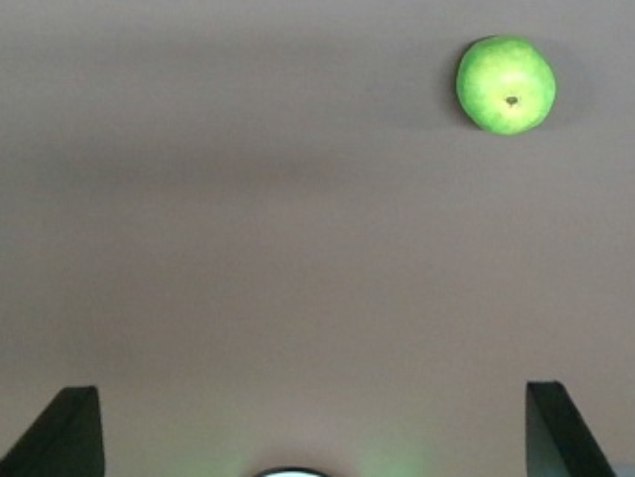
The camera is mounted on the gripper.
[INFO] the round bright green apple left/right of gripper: Right.
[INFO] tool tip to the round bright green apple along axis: 40.1 cm.
